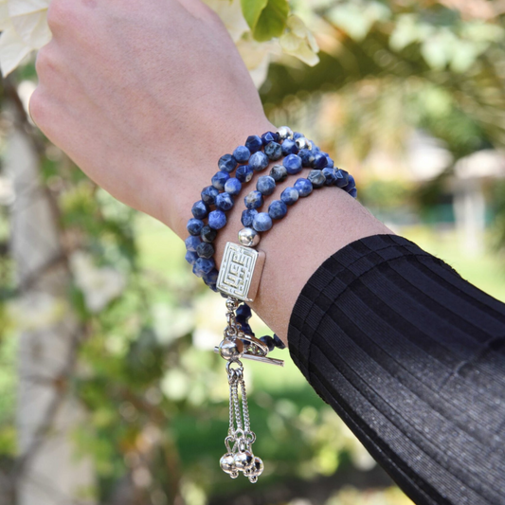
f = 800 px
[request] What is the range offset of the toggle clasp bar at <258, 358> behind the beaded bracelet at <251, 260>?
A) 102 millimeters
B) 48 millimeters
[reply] B
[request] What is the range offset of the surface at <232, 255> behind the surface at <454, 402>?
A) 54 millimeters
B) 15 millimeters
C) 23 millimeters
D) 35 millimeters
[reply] A
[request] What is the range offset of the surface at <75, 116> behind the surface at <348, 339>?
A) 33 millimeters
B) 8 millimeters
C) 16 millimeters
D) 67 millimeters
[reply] D
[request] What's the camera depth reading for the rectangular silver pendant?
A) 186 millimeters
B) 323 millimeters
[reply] B
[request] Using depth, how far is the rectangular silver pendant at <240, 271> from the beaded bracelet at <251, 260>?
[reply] 8 millimeters
